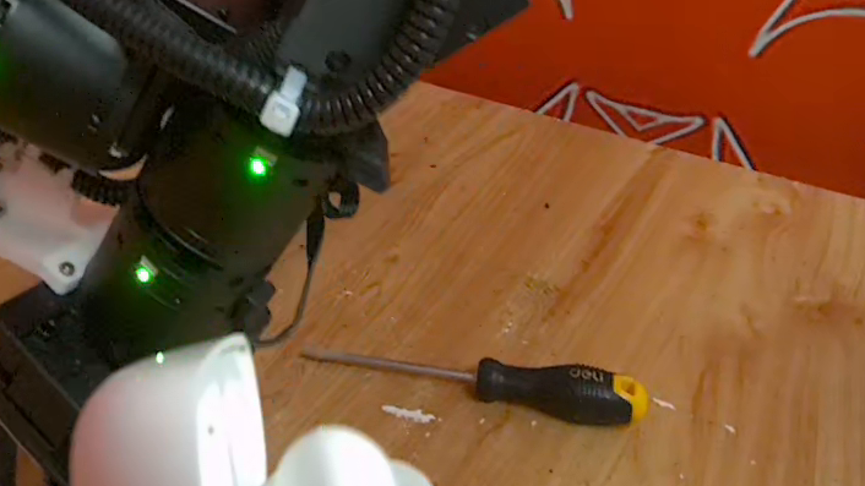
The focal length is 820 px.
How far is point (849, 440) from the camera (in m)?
0.428
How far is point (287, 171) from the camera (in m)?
0.249
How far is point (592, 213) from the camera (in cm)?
61.5
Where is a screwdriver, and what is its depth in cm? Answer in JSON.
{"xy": [580, 393], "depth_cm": 43.0}
